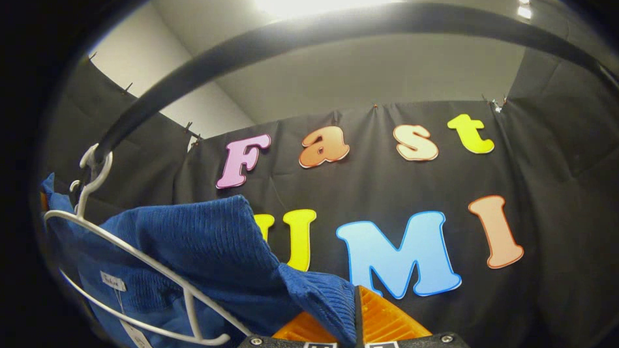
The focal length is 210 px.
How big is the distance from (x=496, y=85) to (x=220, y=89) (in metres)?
3.483

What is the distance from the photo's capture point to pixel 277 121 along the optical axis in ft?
3.920

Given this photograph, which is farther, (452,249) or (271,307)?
(452,249)

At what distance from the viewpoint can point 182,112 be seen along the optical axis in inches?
61.59

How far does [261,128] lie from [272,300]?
1177mm

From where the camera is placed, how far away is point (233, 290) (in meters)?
0.119

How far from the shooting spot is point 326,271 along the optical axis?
57.3 centimetres

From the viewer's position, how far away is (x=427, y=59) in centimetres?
168.6

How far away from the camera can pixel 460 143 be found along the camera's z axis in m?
0.713

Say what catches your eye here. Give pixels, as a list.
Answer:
- black rail (297, 30)

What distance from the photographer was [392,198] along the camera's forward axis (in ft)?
2.152

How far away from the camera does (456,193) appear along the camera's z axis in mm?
580

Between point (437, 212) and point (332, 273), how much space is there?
0.398 metres

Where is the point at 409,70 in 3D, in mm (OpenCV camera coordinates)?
(1047, -1362, 1894)

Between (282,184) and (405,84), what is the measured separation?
215.9 cm

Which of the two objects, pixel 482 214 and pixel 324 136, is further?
pixel 324 136

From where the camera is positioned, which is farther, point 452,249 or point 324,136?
point 324,136

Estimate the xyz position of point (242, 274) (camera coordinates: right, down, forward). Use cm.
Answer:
(-4.5, 6.9, 11.4)
